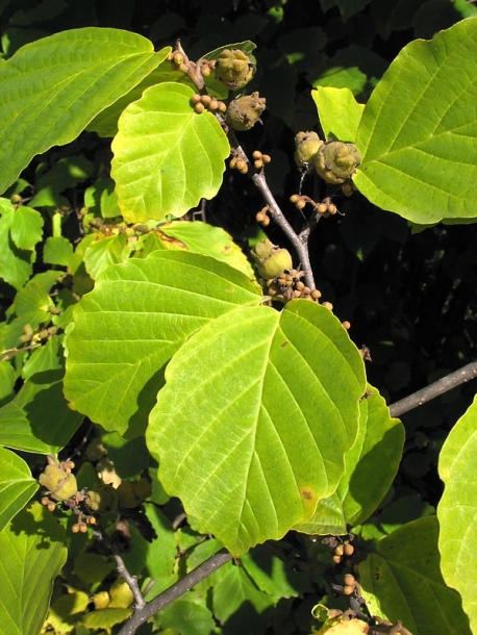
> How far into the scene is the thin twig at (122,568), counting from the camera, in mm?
About 333 millimetres.
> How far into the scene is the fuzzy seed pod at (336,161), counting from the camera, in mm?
About 290 millimetres.
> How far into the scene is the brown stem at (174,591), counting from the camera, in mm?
About 304 millimetres.
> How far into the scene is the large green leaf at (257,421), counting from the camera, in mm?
About 274 millimetres.
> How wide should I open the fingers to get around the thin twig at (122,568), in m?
Just about 0.003 metres.
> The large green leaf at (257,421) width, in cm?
Maybe 6.9 centimetres.
